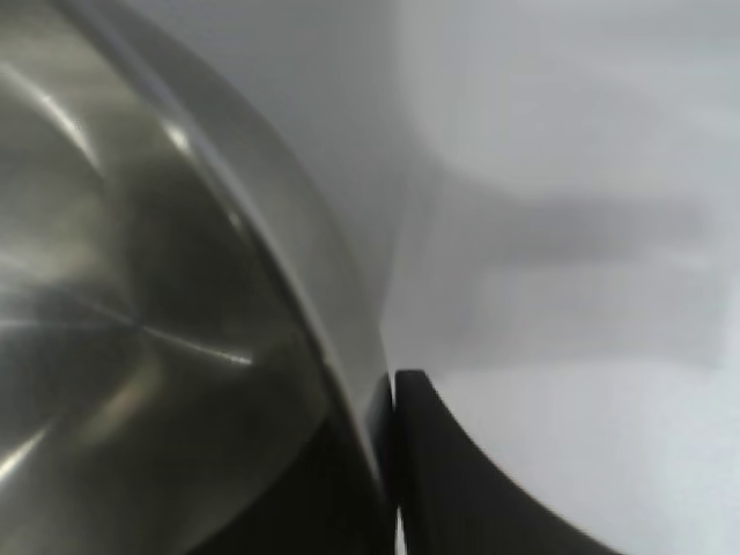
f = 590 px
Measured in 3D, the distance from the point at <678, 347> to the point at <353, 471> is 4.2 inches.
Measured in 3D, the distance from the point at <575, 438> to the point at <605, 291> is 1.6 inches.
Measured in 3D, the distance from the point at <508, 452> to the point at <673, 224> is 3.0 inches.
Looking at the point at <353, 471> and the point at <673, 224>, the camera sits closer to the point at <353, 471>.
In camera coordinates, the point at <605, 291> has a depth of 6.1 inches.
